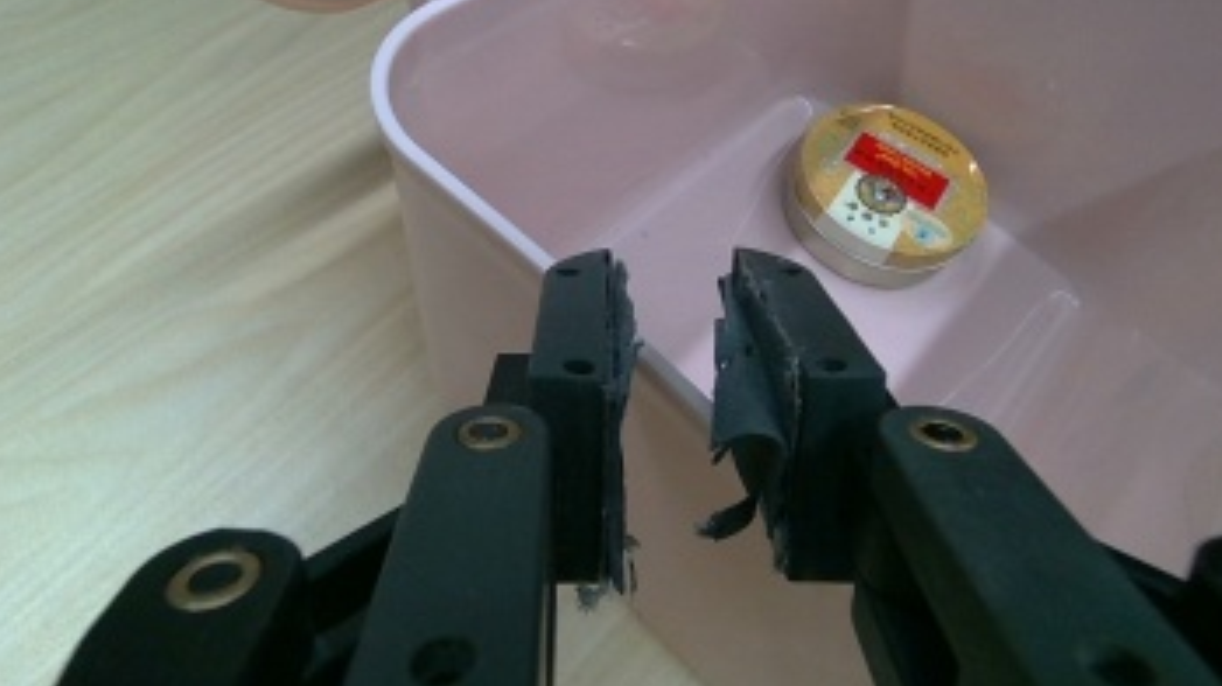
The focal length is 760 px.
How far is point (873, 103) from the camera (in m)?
0.30
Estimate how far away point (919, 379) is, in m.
0.26
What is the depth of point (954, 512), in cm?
6.0
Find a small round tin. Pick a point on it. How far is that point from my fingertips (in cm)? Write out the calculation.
Where the fingertips would meet: at (678, 323), depth: about 11.2 cm
Small round tin: at (884, 197), depth: about 26.5 cm
Ahead = object depth - fingertip depth = 26.5 - 11.2 = 15.3 cm
Right of the fingertips: about 8.7 cm
Down from the fingertips: about -3.5 cm
Distance = sqrt(ahead^2 + right^2 + down^2) = sqrt(15.3^2 + 8.7^2 + (-3.5)^2) = 17.9 cm
